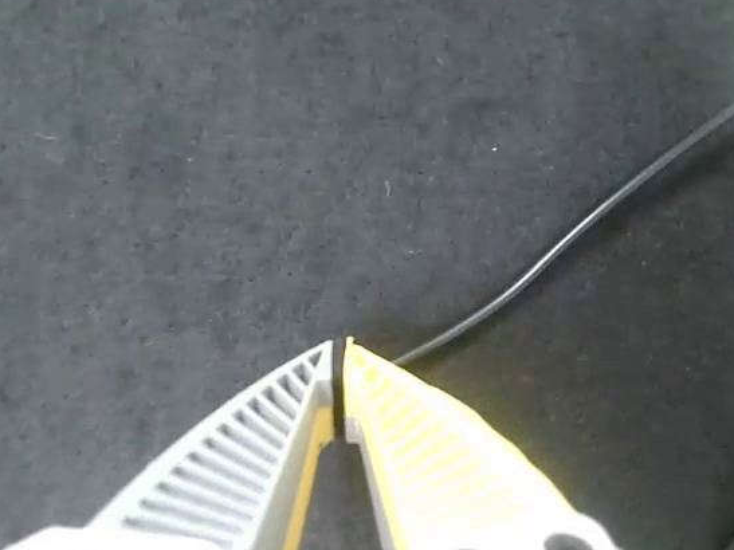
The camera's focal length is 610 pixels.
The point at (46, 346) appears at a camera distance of 0.138 metres.
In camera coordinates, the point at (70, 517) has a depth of 0.135 metres.
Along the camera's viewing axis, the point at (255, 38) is 0.142 metres out.
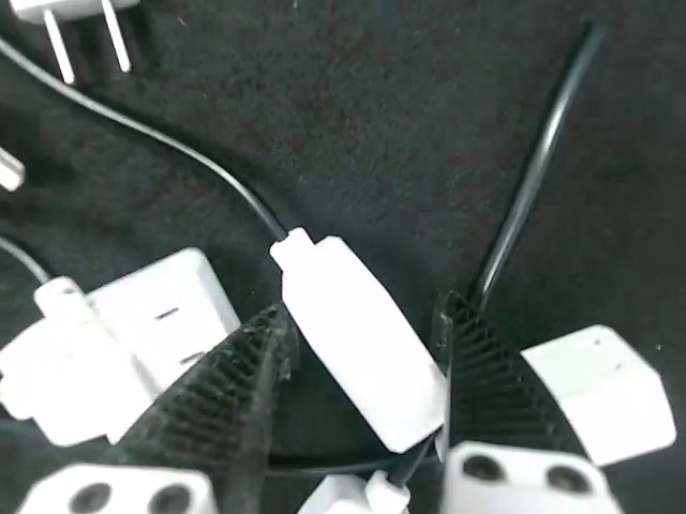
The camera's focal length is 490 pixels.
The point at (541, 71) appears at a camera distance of 0.130 metres.
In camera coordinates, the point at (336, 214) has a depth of 0.130 metres.
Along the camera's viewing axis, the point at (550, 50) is 0.129 metres out.
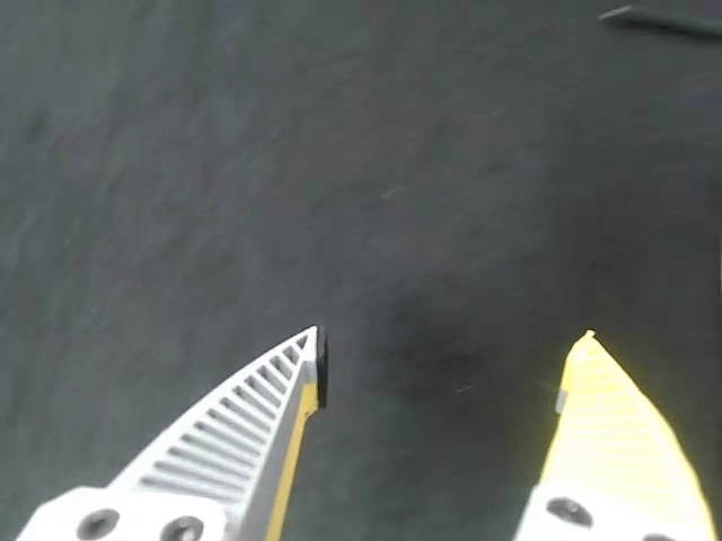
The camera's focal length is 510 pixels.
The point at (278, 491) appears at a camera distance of 0.093 metres.
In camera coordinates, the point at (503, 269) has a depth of 0.189 metres.
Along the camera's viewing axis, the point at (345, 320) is 0.183 metres out.
